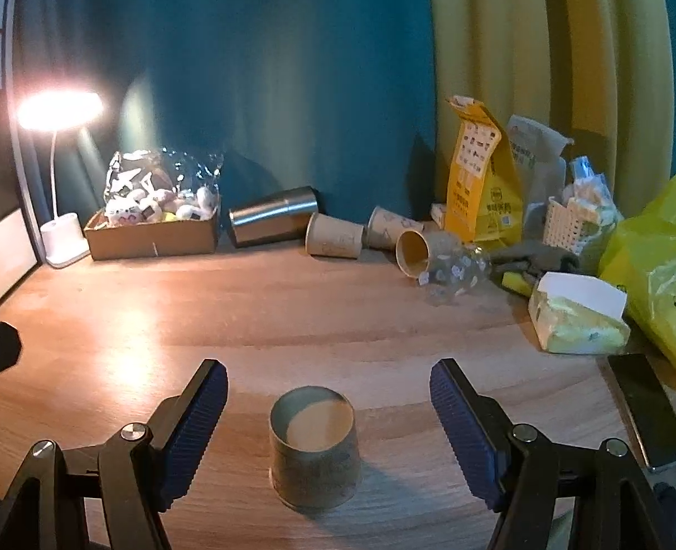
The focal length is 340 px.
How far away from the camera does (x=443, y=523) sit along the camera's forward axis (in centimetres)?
19.5

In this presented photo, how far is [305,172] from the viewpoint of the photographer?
0.637 metres

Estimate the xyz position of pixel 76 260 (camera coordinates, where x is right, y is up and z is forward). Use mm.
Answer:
(-503, 27, 523)

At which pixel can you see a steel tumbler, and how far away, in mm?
[272,215], 565 mm

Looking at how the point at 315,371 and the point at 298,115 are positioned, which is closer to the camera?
the point at 315,371

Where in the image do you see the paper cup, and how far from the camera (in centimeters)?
(313, 455), 17.8 centimeters

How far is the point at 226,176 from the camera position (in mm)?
623

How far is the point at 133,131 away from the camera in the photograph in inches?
20.45

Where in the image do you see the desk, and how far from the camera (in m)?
(278, 307), 0.432 m

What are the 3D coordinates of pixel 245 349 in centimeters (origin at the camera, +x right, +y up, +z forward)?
(-10.2, -8.2, 36.2)

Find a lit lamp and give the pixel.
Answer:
[60,110]

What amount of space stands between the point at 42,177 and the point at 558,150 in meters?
0.953

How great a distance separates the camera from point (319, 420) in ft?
0.652

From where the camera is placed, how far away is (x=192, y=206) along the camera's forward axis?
55.9cm

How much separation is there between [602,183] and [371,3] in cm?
49.1

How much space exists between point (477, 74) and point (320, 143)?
341mm

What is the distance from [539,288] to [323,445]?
1.073ft

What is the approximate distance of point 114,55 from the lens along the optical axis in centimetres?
43.3

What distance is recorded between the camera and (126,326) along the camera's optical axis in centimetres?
37.7

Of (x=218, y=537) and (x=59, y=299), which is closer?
(x=218, y=537)

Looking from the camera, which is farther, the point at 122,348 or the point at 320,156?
the point at 320,156
